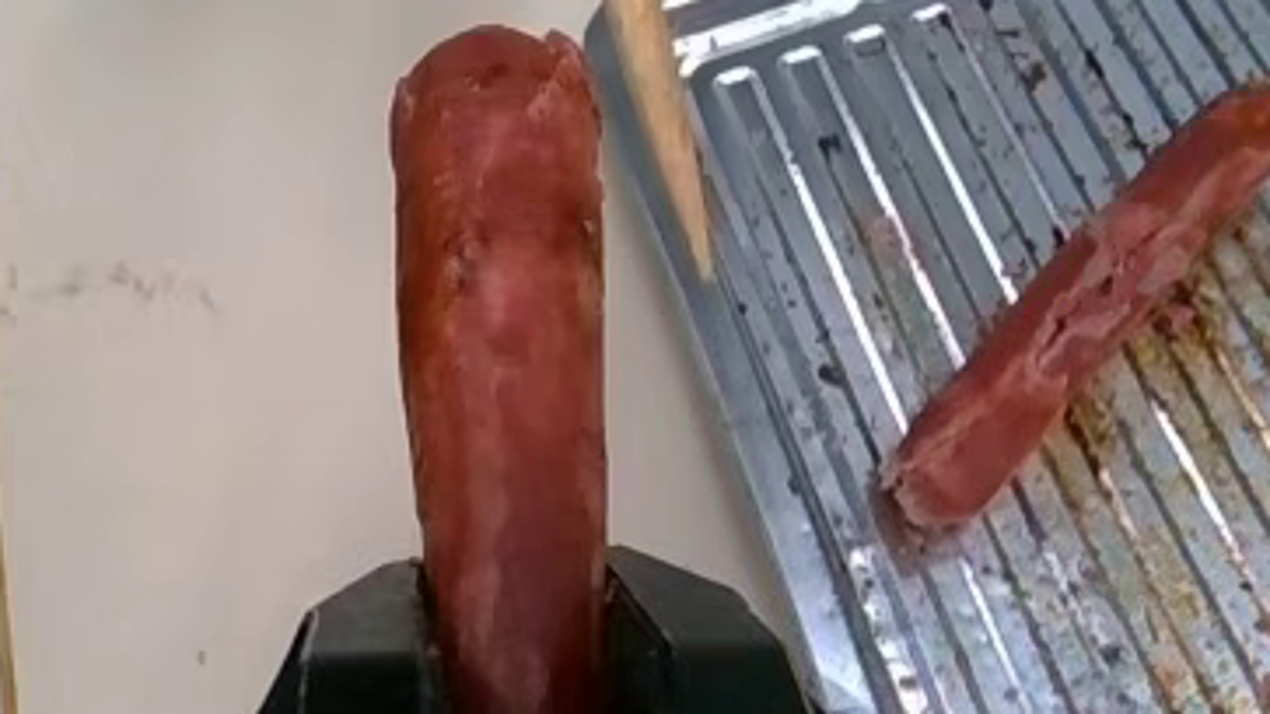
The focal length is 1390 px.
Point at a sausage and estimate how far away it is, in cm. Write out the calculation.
Position in the image: (1121, 264)
Edges: (1048, 265), (1126, 335)
Apparent span = sqrt((1126 - 1048)^2 + (335 - 265)^2) = 105 px
True span ≈ 1.5 cm
Depth = focal length * true span / apparent span = 1390 * 1.5 / 105 = 19.9 cm
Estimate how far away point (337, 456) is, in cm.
25.3
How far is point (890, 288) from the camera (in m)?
0.228
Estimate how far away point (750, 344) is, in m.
0.226
